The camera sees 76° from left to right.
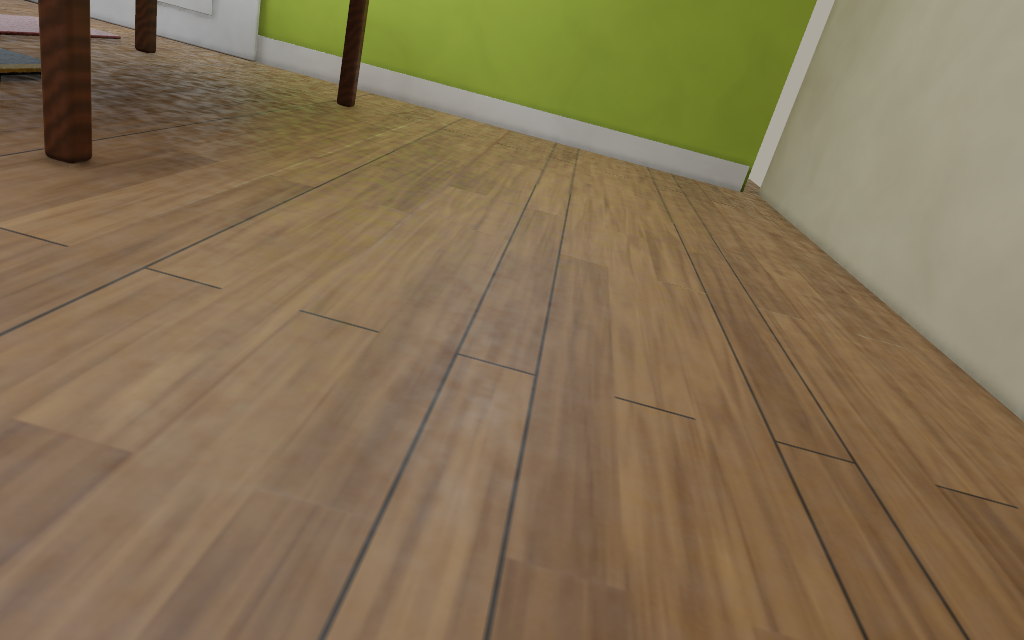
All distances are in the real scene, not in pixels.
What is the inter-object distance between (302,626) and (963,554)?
83.9 centimetres

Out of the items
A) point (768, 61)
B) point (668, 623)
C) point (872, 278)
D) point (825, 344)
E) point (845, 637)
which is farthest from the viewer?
point (768, 61)

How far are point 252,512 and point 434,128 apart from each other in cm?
261.3

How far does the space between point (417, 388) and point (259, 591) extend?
1.283 feet

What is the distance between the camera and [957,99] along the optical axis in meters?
1.942

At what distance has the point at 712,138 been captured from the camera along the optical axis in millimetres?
3491

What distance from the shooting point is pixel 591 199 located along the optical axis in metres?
2.399

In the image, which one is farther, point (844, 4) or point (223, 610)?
point (844, 4)

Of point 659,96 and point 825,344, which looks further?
point 659,96

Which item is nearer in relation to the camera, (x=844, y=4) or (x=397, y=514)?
(x=397, y=514)

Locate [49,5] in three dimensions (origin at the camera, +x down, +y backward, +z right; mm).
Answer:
(-612, -1269, -900)

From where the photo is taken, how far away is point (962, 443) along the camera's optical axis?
1.194 metres

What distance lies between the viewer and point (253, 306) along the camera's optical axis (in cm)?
101.4

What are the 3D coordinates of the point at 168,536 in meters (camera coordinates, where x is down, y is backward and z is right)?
(0.193, -0.583, -0.307)

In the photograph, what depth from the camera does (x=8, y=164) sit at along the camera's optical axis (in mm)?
1310

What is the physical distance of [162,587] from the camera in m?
0.535

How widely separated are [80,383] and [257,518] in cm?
30.0

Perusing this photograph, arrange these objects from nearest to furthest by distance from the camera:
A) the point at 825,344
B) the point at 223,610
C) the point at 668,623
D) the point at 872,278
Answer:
the point at 223,610
the point at 668,623
the point at 825,344
the point at 872,278

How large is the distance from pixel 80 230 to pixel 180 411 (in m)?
0.575

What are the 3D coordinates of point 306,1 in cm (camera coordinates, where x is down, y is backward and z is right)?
(-169.9, -347.8, -109.6)

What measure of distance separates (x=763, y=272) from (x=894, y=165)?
66.8 centimetres

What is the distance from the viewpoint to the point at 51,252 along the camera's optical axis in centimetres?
101.6

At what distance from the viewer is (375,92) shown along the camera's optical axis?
11.801ft
